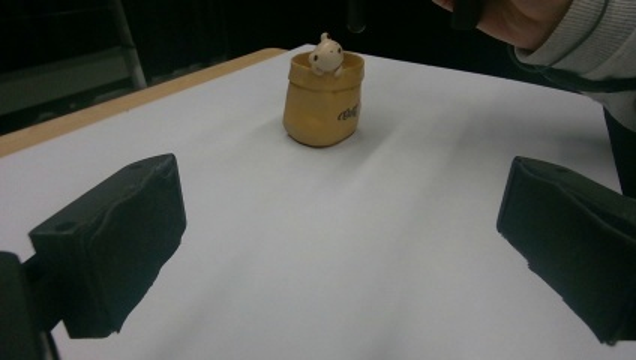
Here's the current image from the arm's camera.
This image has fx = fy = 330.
(1) Less than 47 cm between the lens and the point at <132, 155>?
Solution: yes
(2) Which is nearer to the camera, would you say: the tan pot near <323, 102> or the point at <516, 210>?
Solution: the point at <516, 210>
(3) distance from camera to the point at <29, 192>?
Solution: approximately 26.7 cm
(4) How far away from the viewer does the point at <284, 317> sit?
Solution: approximately 18.4 cm
(5) How much distance lies between the tan pot near <323, 102> and the point at <510, 32>, point to point?
Solution: approximately 18.4 cm
(6) farther from camera: the point at <192, 329> or the point at <510, 32>?
Solution: the point at <510, 32>
